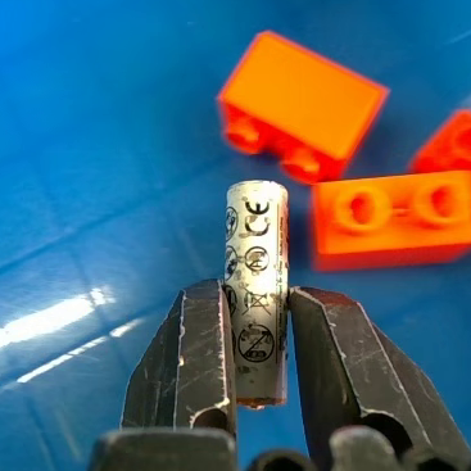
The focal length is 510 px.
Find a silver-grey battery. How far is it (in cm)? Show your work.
Location: (257, 270)
Opposite edges: (256, 181), (256, 407)
Size in pixels = 407 − 181 = 226 px
True size ≈ 5.1 cm
Distance = focal length × true size / size in pixels = 510 × 5.1 / 226 = 11.5 cm
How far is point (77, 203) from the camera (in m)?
0.136
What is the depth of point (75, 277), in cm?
13.2
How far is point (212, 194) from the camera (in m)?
0.132
